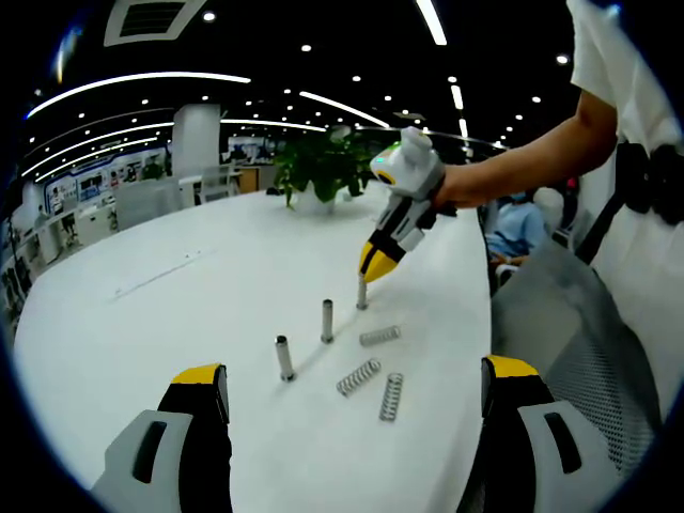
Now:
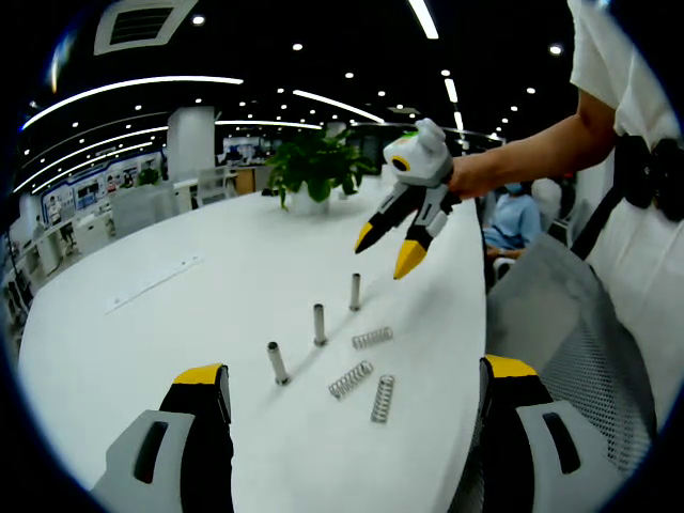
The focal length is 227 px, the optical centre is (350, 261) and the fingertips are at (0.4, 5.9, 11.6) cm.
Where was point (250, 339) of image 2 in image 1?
[255, 334]
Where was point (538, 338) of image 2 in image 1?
[541, 342]
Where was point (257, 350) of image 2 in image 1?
[262, 345]
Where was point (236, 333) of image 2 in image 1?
[241, 329]
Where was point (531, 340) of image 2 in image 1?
[534, 344]
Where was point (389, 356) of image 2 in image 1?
[397, 354]
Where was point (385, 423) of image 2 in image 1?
[394, 421]
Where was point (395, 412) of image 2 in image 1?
[404, 410]
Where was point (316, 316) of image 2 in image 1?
[325, 312]
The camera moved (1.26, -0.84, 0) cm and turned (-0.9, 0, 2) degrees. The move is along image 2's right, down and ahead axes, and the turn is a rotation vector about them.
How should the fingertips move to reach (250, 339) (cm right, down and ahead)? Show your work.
Match in image 1: (255, 334)
Lens distortion: too large to triangulate
Depth ~ 26.6 cm
Right of the camera ~ -13.2 cm
Down from the camera ~ 10.3 cm
Offset = (right, down, depth) - fingertips = (-13.2, 10.3, 26.6) - (0.4, 5.9, 11.6) = (-13.6, 4.4, 15.0) cm
Between the fingers? no
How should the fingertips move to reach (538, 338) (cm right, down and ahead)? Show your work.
Match in image 1: (541, 342)
Lens distortion: too large to triangulate
Depth ~ 20.9 cm
Right of the camera ~ 24.7 cm
Down from the camera ~ 10.2 cm
Offset = (right, down, depth) - fingertips = (24.7, 10.2, 20.9) - (0.4, 5.9, 11.6) = (24.3, 4.3, 9.3) cm
Between the fingers? no
